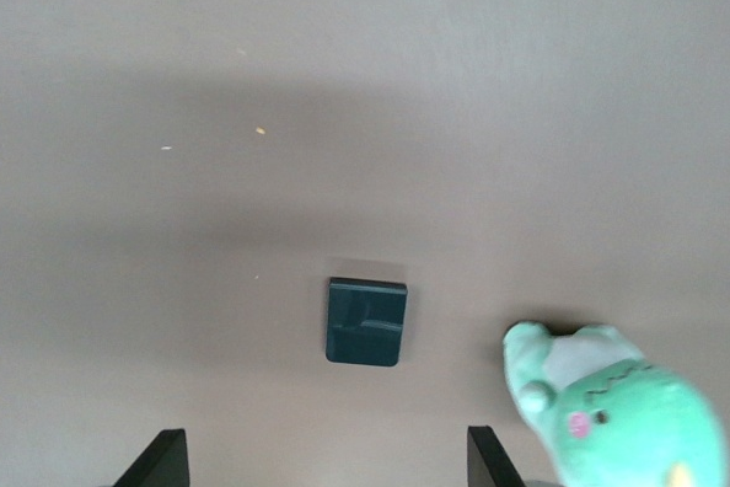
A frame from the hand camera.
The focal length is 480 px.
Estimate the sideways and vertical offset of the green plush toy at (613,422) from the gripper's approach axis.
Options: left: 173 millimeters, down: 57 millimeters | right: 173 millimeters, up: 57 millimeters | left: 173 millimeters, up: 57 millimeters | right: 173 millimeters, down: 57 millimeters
right: 173 millimeters, down: 57 millimeters
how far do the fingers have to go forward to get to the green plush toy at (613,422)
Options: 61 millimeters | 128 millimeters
128 millimeters
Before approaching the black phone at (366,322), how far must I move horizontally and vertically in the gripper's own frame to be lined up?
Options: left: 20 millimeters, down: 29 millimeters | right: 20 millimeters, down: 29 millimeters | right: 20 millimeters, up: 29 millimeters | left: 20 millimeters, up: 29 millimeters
right: 20 millimeters, down: 29 millimeters
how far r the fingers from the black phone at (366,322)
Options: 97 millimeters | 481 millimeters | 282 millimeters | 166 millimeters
282 millimeters
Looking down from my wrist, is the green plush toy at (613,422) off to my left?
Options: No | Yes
No
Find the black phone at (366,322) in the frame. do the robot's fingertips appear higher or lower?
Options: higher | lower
lower
